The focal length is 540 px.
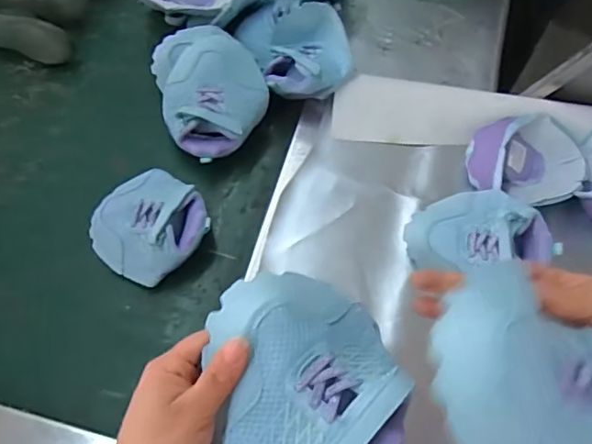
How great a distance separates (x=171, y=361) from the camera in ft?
1.11

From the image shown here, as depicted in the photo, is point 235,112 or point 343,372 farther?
point 235,112

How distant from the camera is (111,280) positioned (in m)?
0.63

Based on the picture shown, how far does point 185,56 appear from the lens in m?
0.68

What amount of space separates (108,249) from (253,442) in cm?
37.1

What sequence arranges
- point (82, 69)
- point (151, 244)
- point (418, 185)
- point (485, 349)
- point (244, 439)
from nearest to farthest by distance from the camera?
point (485, 349)
point (244, 439)
point (151, 244)
point (418, 185)
point (82, 69)

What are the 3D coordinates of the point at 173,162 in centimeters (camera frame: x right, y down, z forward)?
(-15.8, -7.6, 70.3)

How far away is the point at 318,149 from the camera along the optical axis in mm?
695

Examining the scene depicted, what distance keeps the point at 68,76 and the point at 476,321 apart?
2.239 feet

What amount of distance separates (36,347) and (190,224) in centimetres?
21.5

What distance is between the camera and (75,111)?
0.73 meters

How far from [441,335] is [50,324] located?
0.49m

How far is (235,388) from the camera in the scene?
338 millimetres

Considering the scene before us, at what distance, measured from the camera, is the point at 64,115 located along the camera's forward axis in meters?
0.73

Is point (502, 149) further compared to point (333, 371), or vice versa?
point (502, 149)

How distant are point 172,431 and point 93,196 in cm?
42.6

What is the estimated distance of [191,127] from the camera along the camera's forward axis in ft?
2.17

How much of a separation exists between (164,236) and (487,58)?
51.6 cm

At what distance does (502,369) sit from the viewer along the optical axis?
268 millimetres

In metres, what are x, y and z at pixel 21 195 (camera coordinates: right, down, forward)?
(-0.332, -0.032, 0.669)

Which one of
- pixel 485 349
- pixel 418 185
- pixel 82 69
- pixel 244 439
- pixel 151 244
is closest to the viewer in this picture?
pixel 485 349

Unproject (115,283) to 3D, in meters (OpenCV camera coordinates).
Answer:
(-0.207, 0.071, 0.627)

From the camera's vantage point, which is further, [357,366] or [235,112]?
[235,112]
